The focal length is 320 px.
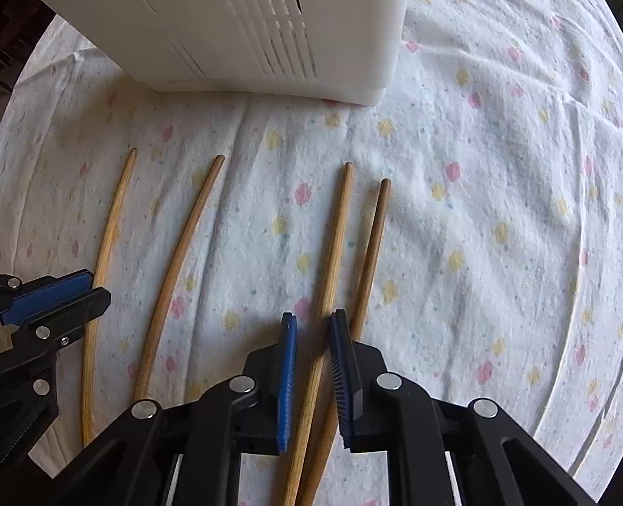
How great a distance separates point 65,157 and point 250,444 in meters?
0.211

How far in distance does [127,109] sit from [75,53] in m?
0.124

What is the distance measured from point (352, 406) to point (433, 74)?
149 millimetres

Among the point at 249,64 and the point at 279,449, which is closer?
the point at 279,449

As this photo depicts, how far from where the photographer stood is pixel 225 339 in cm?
13.4

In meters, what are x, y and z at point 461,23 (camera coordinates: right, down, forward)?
(0.086, -0.131, 0.129)

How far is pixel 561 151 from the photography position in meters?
0.118

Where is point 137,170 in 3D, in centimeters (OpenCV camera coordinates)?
(-9.4, -4.4, 14.8)

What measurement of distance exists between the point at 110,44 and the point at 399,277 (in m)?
0.169

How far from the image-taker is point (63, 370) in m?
0.148

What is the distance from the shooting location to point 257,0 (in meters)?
0.072

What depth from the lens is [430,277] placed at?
0.125 m

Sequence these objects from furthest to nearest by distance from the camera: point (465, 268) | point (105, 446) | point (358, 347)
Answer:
point (465, 268), point (358, 347), point (105, 446)

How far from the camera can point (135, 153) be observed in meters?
0.149

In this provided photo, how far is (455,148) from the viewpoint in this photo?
0.127m

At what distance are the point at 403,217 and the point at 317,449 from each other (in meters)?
0.111

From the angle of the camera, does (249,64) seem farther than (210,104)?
No

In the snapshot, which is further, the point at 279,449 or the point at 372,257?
the point at 372,257

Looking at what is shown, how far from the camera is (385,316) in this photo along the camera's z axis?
126mm

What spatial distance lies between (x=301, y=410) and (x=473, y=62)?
19.1 cm

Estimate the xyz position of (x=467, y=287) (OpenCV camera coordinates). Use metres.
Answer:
(0.066, 0.015, 0.122)

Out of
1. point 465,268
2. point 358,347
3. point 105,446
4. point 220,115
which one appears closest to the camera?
point 105,446

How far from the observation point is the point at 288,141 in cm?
13.7
